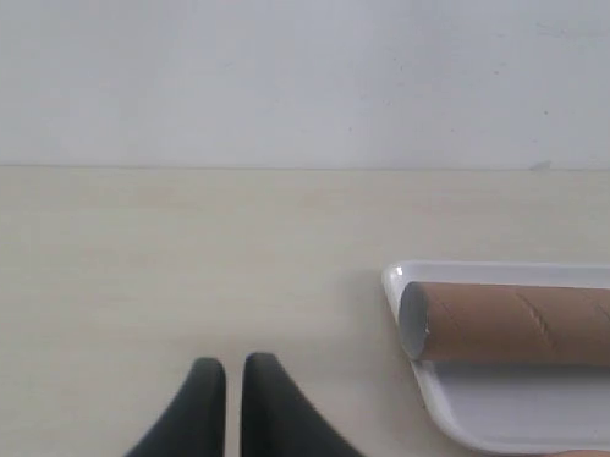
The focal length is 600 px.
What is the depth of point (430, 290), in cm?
38.9
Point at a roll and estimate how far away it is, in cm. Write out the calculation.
Position in the image: (471, 323)
Edges: (512, 362), (514, 285)
Size in pixels = √((514 - 512)² + (362 - 285)²) = 77 px
Real size ≈ 5.0 cm
Distance from the camera = focal length · real size / size in pixels = 600 · 5.0 / 77 = 39.0 cm
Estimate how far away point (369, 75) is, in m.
0.628
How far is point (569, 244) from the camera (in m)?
0.540
